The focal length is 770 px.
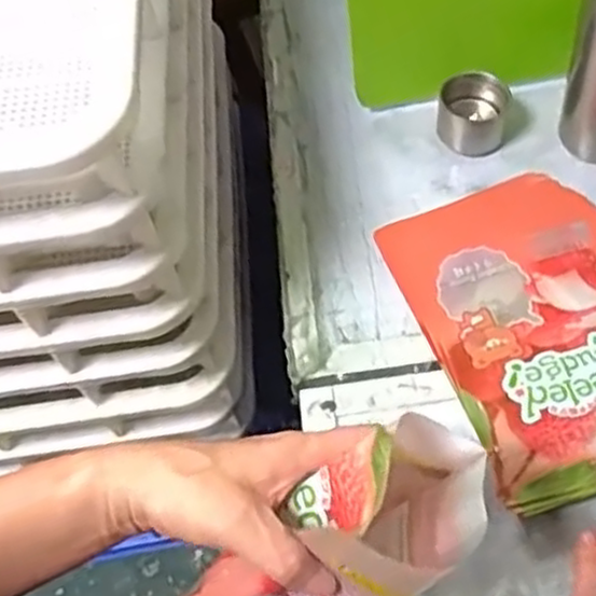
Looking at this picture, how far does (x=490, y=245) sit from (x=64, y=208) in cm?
33.4

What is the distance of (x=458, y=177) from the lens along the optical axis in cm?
68.6

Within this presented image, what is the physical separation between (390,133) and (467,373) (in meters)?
0.264

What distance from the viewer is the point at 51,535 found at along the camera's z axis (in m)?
0.409

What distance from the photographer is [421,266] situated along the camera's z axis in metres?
0.624

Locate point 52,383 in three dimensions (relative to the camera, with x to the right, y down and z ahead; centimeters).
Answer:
(-18.9, 6.5, 62.0)

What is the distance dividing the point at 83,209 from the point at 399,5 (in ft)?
1.238

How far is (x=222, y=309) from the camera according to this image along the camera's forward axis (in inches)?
25.80

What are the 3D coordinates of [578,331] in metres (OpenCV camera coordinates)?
(0.209, 0.025, 0.567)

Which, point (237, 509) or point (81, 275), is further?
point (81, 275)

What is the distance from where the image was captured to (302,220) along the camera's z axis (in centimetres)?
69.3

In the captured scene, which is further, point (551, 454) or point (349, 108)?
point (349, 108)

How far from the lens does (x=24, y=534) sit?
1.335 feet

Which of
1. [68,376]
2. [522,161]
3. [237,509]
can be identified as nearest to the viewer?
[237,509]

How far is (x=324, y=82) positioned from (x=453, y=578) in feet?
1.551

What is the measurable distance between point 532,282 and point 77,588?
87.5cm

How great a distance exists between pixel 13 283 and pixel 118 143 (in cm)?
15.3

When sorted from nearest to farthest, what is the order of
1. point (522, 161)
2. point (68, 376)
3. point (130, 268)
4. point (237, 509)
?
1. point (237, 509)
2. point (130, 268)
3. point (68, 376)
4. point (522, 161)

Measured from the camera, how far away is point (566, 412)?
0.522m

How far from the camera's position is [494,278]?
60.7 centimetres

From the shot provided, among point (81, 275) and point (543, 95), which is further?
point (543, 95)

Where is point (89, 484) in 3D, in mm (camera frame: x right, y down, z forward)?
(-103, 92, 402)

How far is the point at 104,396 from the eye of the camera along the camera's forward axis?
2.197ft
